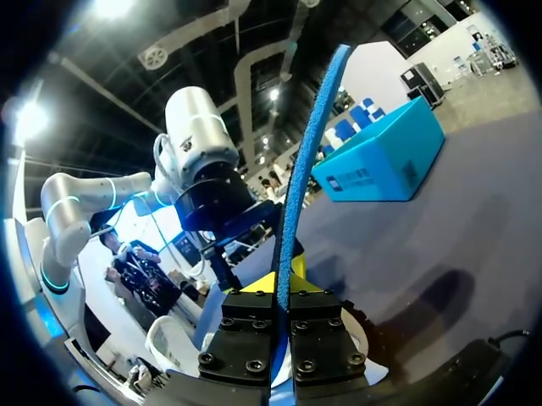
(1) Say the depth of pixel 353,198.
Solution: Approximately 48.4 centimeters.
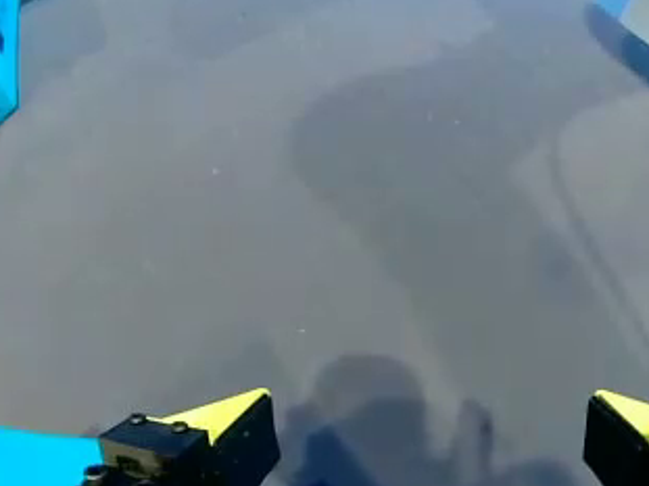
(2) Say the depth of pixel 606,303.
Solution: Approximately 26.3 centimeters.
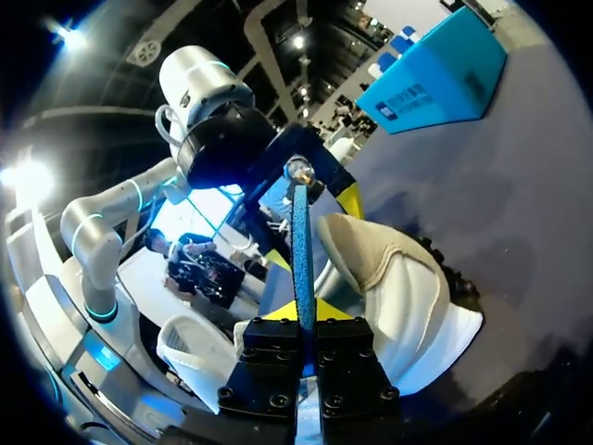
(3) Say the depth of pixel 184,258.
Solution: Approximately 133.7 centimeters.
